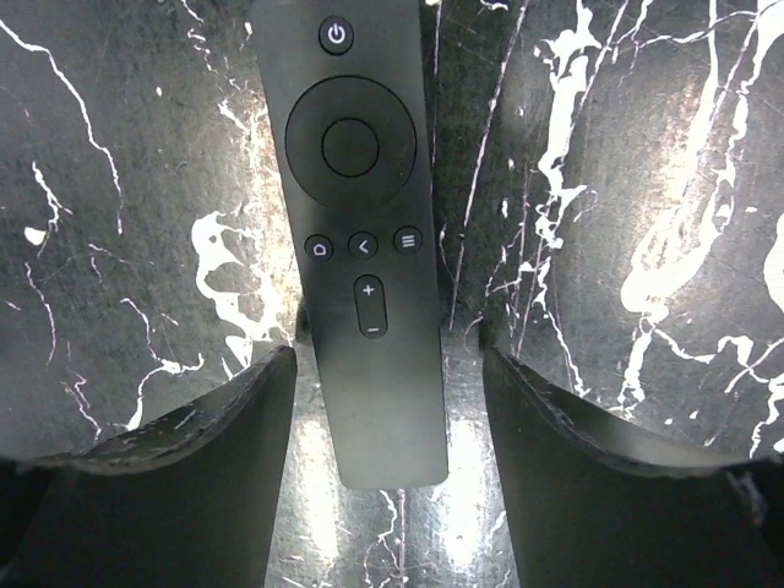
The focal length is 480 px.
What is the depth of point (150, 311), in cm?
15.7
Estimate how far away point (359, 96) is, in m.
0.112
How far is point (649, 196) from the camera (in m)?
0.131
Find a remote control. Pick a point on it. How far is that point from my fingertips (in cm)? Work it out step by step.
Where the fingertips would meet: at (391, 361), depth ≈ 14.9 cm
Remote control: at (338, 60), depth ≈ 11.0 cm
Ahead = object depth − fingertip depth = 11.0 − 14.9 = -3.9 cm
Right of the fingertips ≈ -1.2 cm
Down from the fingertips ≈ -7.4 cm
Distance = √(ahead² + right² + down²) = √((-3.9)² + (-1.2)² + (-7.4)²) = 8.5 cm
